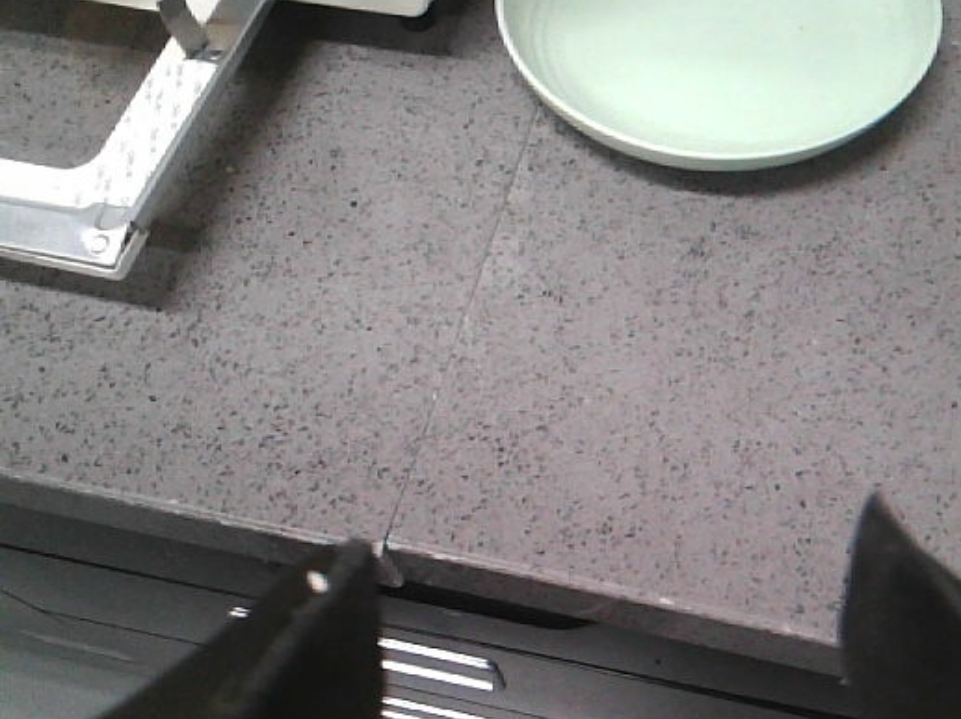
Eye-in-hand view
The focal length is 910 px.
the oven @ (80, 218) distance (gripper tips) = 30 cm.
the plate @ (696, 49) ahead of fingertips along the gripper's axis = 35 cm.
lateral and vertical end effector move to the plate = Right 4 cm / up 5 cm.
